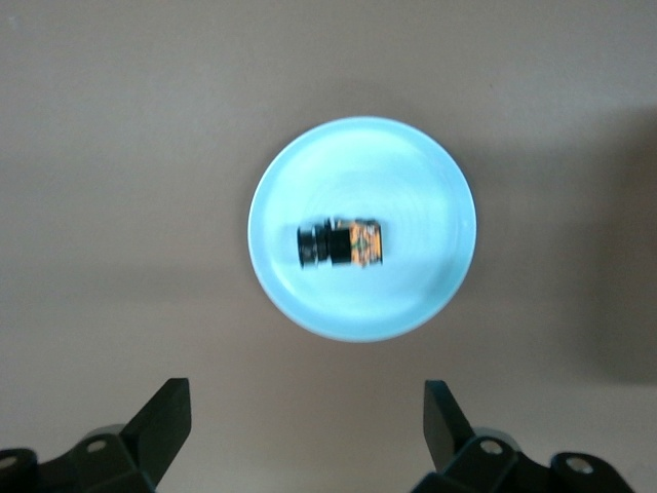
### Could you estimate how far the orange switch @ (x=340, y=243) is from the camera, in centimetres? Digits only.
31.4

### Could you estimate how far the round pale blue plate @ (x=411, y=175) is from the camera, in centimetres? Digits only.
32.6

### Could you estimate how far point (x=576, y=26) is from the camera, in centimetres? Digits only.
30.2

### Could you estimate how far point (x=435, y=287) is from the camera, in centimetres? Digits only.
34.7

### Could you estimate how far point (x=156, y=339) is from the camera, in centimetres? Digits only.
37.0

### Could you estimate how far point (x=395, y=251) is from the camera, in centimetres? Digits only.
34.5

